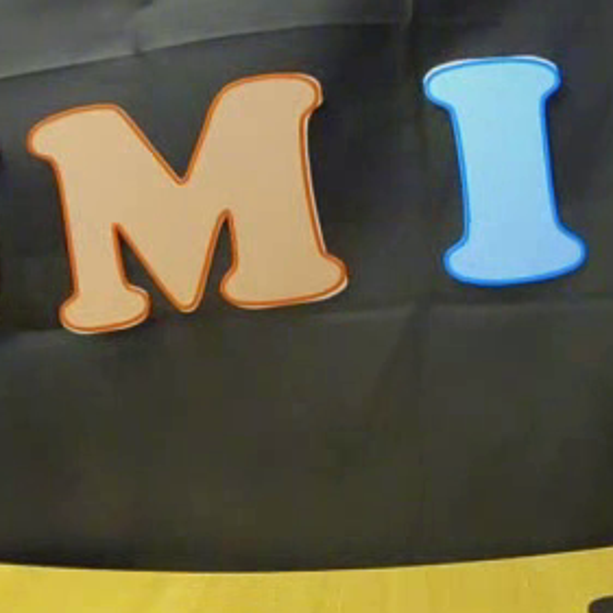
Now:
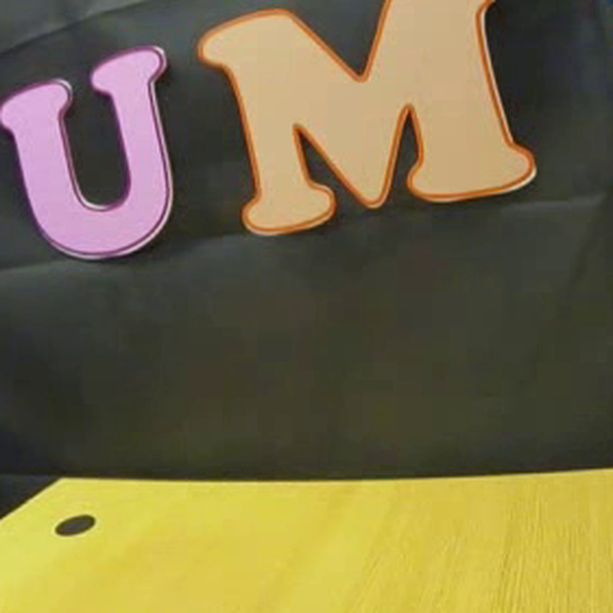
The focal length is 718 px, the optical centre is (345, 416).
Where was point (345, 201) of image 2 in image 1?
[159, 305]
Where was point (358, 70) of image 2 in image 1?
[180, 172]
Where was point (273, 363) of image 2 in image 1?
[84, 458]
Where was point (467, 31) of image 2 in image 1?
[290, 137]
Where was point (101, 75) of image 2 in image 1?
out of view
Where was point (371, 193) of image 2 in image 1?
[185, 297]
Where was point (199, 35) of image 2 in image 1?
[31, 124]
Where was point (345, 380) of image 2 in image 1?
[152, 478]
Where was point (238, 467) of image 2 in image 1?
[52, 557]
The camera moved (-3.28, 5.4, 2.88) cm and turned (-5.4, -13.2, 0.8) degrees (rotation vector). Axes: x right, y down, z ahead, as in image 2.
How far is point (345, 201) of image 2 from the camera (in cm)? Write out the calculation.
In image 1: (159, 305)
Lens distortion: too large to triangulate
Depth ≈ 78.5 cm
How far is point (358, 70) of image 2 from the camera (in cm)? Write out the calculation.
In image 1: (180, 172)
Lens distortion: too large to triangulate
Depth ≈ 73.2 cm
